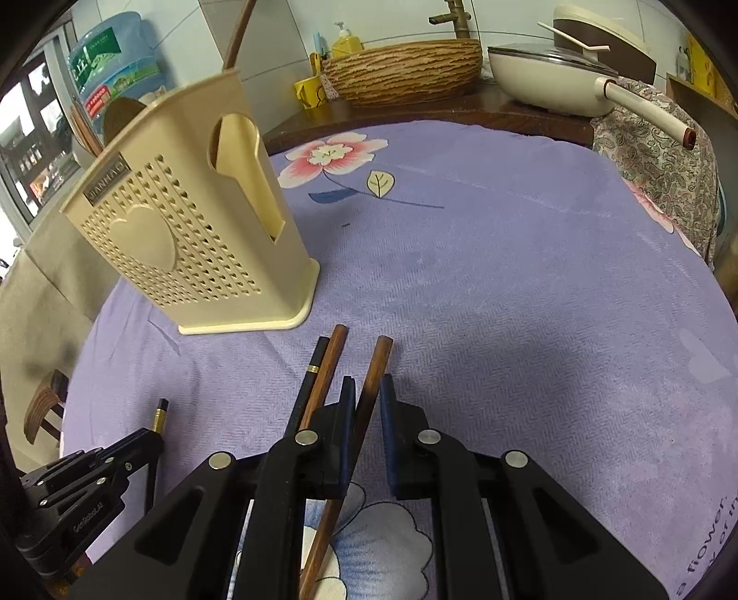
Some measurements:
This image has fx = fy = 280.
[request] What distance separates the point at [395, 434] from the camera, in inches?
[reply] 3.2 inches.
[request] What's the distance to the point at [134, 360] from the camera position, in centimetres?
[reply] 20.7 centimetres.
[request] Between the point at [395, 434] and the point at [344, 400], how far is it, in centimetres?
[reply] 2.6 centimetres.
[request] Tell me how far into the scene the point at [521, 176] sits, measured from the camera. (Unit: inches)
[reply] 8.5 inches.
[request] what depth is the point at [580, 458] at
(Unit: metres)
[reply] 0.088 metres.
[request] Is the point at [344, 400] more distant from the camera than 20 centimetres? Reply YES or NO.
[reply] NO.
